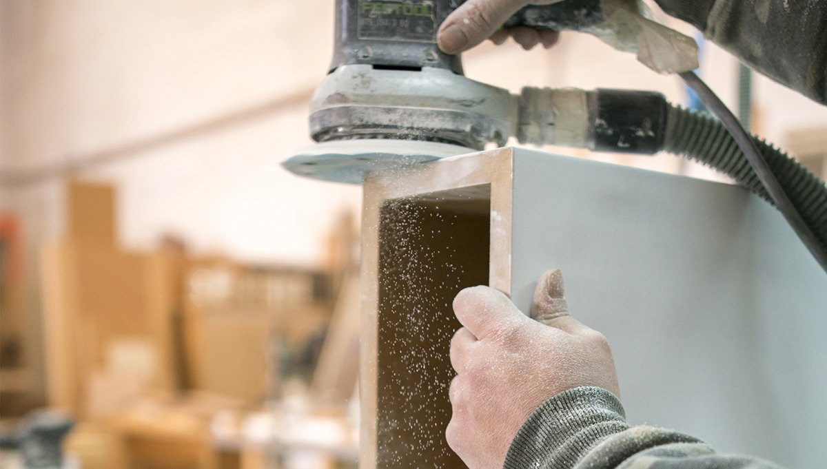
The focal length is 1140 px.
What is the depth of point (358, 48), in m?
0.829
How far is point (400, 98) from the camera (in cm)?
81.5
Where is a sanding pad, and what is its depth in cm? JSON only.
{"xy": [365, 157], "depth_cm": 81.4}
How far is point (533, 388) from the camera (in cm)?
71.6
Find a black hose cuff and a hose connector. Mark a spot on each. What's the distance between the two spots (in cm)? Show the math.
Black hose cuff: pixel (628, 120), depth ~ 85.4 cm
Hose connector: pixel (593, 120), depth ~ 85.1 cm
Gap across the image ~ 2.6 cm
Depth gap = 85.4 - 85.1 = 0.3 cm
Total distance = sqrt(gap across the image**2 + depth gap**2) = sqrt(2.6**2 + 0.3**2) = 2.6 cm
